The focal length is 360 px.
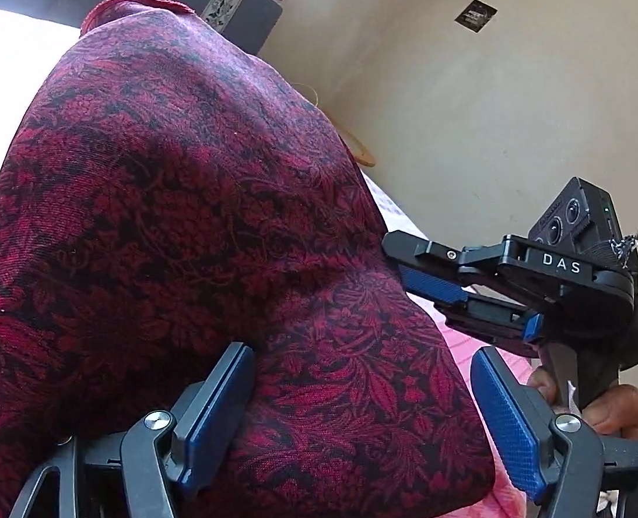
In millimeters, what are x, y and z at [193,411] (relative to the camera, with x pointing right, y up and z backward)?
(-32, -38, -81)

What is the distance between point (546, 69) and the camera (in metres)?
1.18

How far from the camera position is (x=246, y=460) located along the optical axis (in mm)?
91

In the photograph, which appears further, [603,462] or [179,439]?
[179,439]

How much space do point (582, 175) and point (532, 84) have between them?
0.46 metres

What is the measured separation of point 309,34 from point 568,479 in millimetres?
1766

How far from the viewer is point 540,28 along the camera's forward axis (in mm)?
1160

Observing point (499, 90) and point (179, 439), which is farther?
point (499, 90)

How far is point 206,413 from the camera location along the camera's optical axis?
0.265 ft

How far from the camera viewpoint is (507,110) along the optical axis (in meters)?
1.30

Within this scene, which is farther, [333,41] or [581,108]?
[333,41]

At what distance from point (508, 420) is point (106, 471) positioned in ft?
0.33

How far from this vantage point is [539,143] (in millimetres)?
1225

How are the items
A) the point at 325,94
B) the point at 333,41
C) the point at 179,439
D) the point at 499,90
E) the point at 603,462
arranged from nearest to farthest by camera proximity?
the point at 603,462 < the point at 179,439 < the point at 499,90 < the point at 333,41 < the point at 325,94

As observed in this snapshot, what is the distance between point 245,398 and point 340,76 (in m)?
1.90

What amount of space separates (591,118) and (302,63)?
134.4 cm

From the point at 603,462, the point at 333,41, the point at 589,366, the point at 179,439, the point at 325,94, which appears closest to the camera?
the point at 603,462

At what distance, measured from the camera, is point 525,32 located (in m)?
1.21

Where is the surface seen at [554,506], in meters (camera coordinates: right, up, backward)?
(0.041, -0.046, -0.043)

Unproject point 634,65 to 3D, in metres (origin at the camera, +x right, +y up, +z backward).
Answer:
(1.333, 0.848, -0.917)

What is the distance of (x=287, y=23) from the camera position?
52.70 inches

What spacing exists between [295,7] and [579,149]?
136.1cm

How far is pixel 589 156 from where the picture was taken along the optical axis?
43.43 inches
